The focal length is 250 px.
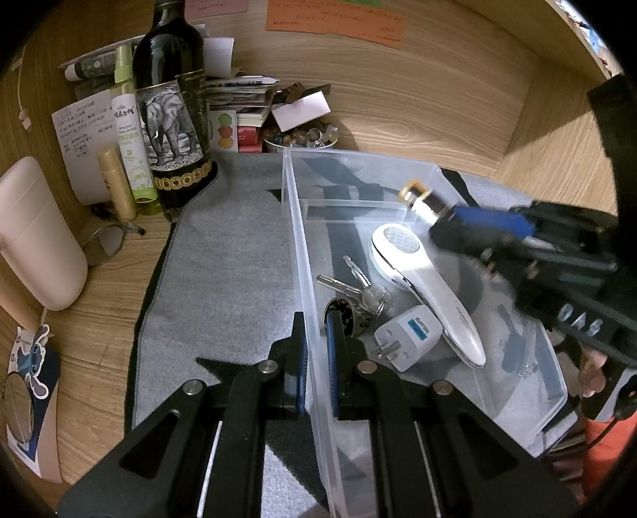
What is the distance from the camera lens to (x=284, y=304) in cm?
19.0

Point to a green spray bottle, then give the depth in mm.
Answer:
(127, 130), 171 mm

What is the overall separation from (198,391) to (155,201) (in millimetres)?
265

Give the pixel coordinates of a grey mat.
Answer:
(222,259)

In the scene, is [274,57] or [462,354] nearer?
[462,354]

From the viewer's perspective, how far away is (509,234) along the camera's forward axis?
0.297 feet

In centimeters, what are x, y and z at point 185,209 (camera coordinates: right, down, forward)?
(-13.2, -4.9, 21.4)

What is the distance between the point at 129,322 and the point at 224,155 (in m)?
0.215

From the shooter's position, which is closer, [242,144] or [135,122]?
[135,122]

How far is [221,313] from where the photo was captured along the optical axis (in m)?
0.176

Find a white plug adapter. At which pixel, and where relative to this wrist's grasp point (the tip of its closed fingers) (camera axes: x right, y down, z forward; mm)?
(410, 330), offset (56, 9, 8)

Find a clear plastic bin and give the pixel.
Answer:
(297, 222)

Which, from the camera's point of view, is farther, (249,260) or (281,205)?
(281,205)

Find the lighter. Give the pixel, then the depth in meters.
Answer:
[424,201], 0.135 meters

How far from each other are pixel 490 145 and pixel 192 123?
0.549 meters

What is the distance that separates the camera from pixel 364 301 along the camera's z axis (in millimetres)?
185

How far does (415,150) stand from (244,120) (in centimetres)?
32.0

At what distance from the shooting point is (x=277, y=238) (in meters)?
0.233

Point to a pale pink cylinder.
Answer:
(36, 235)

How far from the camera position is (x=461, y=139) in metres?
0.390

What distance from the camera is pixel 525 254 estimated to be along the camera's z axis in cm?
7.7

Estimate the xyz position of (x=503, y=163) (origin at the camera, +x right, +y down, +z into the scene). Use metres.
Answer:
(0.428, -0.220, 0.417)

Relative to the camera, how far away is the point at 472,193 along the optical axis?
1.166 ft
